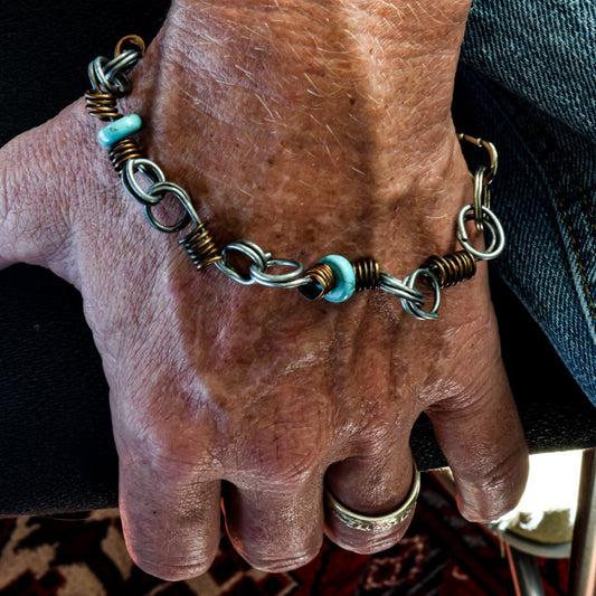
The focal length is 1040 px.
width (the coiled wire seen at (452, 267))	0.7 cm.
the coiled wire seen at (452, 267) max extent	1.2 cm.
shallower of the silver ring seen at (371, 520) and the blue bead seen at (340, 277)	The blue bead.
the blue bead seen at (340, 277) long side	1.0 cm.
